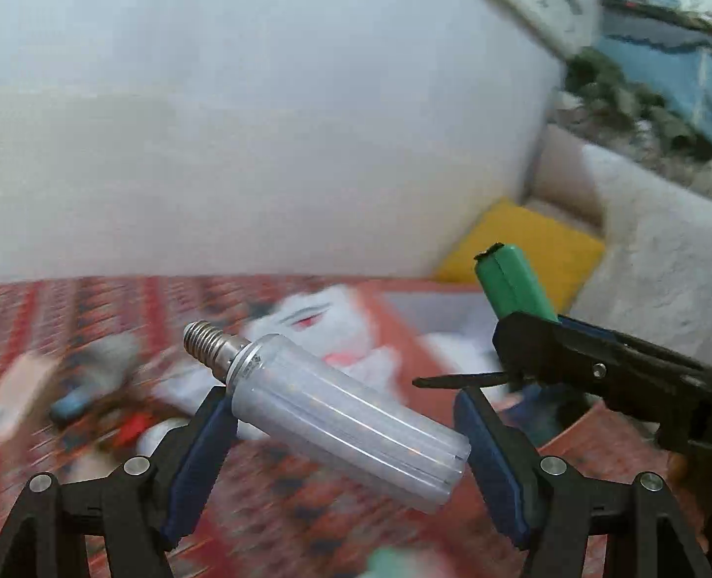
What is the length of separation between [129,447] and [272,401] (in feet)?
0.887

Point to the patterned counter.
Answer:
(300, 509)

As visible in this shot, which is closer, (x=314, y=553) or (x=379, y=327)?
(x=314, y=553)

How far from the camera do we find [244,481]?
0.260 meters

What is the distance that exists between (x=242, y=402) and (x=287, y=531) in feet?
0.773

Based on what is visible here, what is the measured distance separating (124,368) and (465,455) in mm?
357

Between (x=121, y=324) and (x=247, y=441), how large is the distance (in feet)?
0.860

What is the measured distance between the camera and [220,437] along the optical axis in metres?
0.083

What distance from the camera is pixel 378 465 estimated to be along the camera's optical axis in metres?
0.080

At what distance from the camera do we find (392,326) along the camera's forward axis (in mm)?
381

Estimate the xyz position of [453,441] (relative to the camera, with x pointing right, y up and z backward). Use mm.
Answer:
(30, -46, -86)

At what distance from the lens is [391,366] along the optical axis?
362mm

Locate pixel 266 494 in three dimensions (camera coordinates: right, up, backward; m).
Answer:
(-0.085, -0.200, -0.256)

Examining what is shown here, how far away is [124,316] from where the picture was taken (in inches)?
15.49

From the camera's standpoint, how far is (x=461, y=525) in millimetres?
271

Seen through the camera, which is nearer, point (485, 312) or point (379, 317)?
point (379, 317)

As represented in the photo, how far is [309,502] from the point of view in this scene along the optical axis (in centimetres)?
26.2
